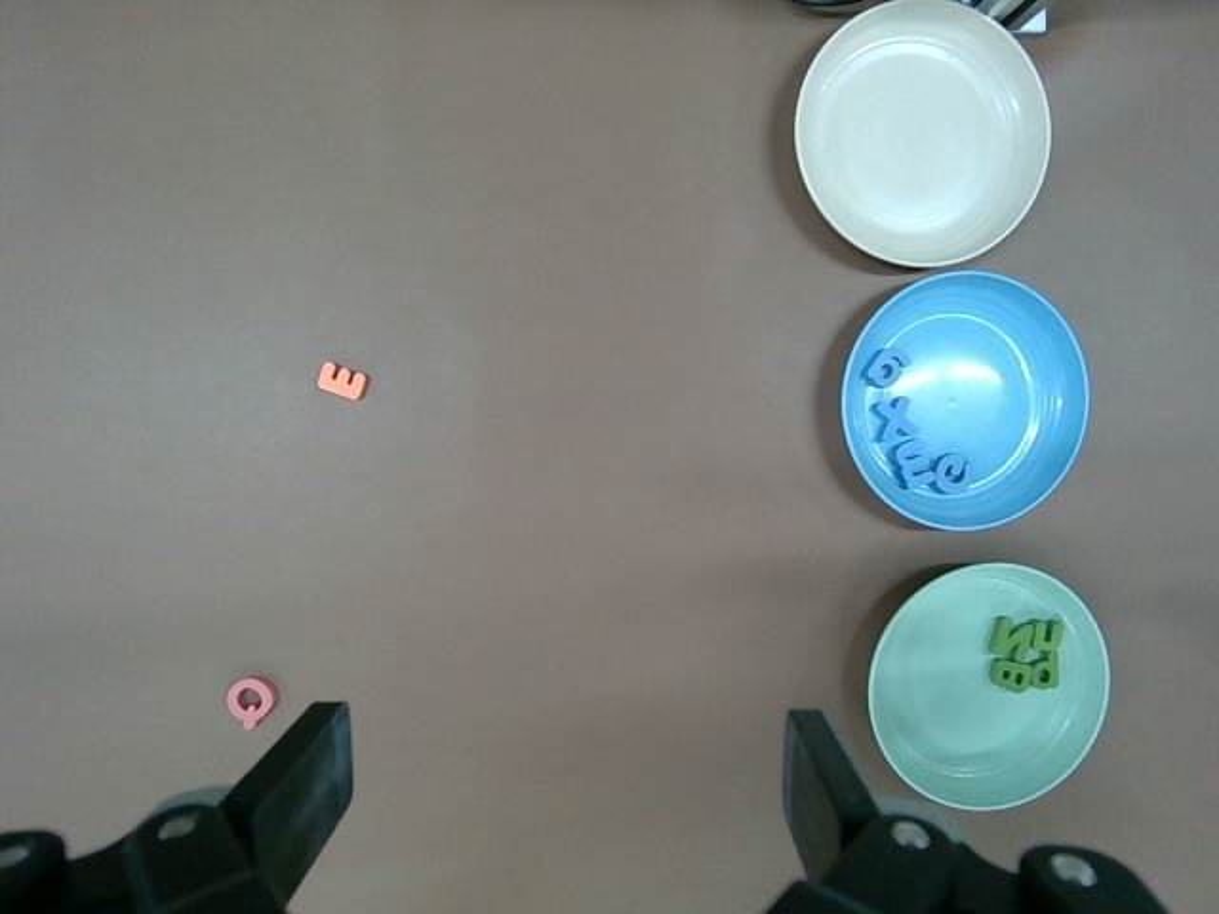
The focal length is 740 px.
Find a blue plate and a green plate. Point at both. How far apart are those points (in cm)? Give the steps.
Blue plate: pixel (966, 376), depth: about 58.1 cm
Green plate: pixel (983, 718), depth: about 59.4 cm
Gap across the image: about 27.7 cm
Depth gap = 59.4 - 58.1 = 1.3 cm
Straight-line distance = sqrt(gap across the image^2 + depth gap^2) = sqrt(27.7^2 + 1.3^2) = 27.7 cm
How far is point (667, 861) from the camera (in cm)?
58.8
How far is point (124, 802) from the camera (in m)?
0.56
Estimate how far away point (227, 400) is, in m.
0.54
